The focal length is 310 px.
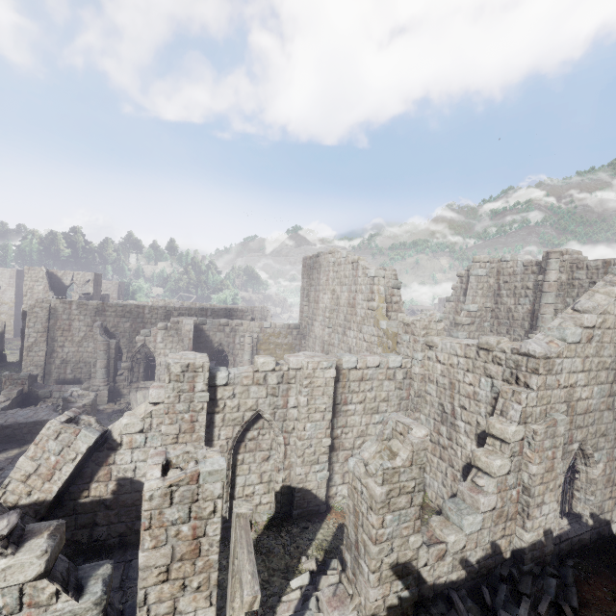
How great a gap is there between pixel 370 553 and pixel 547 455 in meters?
6.09

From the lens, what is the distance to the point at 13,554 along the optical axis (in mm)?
4727

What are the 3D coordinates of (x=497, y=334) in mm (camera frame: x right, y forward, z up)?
(12531, 20406, -1754)

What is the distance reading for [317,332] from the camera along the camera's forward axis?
24625 mm

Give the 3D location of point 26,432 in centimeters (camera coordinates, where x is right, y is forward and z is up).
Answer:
(-1406, 1538, -623)

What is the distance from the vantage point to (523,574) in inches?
349

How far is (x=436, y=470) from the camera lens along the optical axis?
41.1ft

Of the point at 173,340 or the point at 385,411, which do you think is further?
the point at 173,340

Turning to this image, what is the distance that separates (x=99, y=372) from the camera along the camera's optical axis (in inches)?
827

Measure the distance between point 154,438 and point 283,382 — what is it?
4556mm

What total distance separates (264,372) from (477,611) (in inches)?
341

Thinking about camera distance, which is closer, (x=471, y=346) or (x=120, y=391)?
(x=471, y=346)

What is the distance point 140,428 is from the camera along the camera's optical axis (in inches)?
384

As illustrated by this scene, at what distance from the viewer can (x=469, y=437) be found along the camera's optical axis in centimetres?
1120

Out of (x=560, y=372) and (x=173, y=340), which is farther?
(x=173, y=340)

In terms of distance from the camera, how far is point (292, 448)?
38.5 feet

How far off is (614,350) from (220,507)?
13.4 m

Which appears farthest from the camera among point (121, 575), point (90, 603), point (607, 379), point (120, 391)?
point (120, 391)

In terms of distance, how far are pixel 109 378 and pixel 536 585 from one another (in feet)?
79.5

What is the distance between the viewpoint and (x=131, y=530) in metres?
9.87

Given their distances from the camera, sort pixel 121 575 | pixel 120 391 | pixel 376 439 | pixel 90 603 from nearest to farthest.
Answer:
pixel 90 603, pixel 376 439, pixel 121 575, pixel 120 391

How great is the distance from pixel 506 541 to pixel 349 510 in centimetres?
520

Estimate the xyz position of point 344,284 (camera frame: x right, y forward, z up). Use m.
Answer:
(2.44, 20.80, 1.59)
